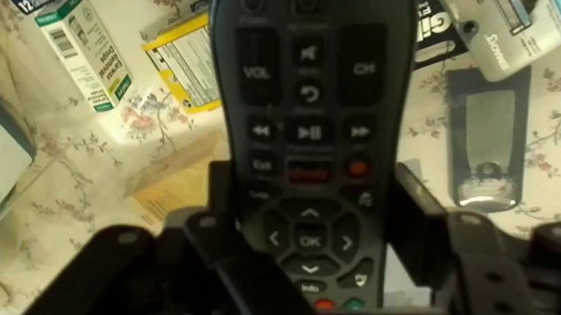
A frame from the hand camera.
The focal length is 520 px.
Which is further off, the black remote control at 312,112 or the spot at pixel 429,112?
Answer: The spot at pixel 429,112.
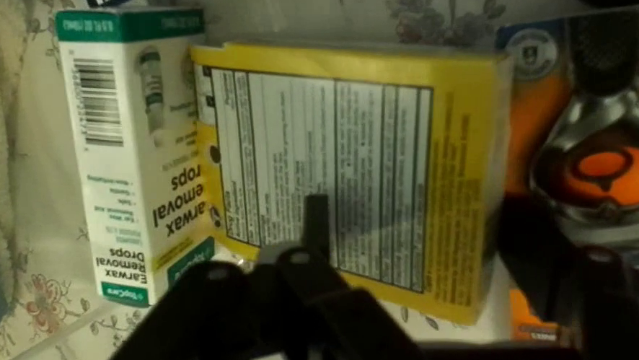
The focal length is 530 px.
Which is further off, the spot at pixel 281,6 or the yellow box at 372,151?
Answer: The spot at pixel 281,6.
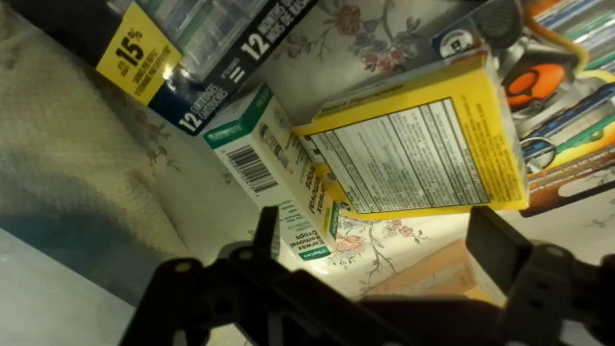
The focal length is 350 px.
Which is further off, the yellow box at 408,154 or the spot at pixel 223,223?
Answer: The spot at pixel 223,223.
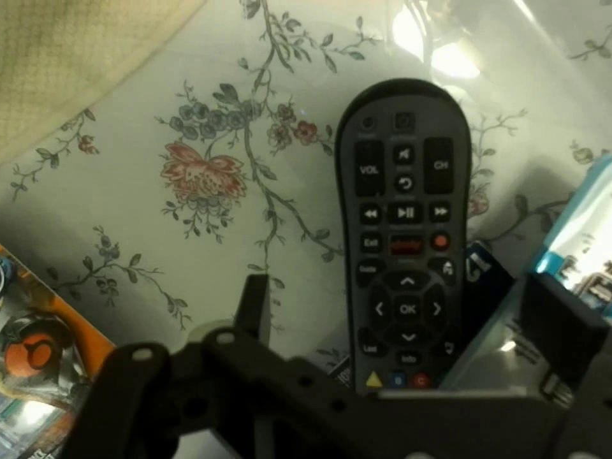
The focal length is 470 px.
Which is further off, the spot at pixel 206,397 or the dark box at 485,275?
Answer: The dark box at 485,275.
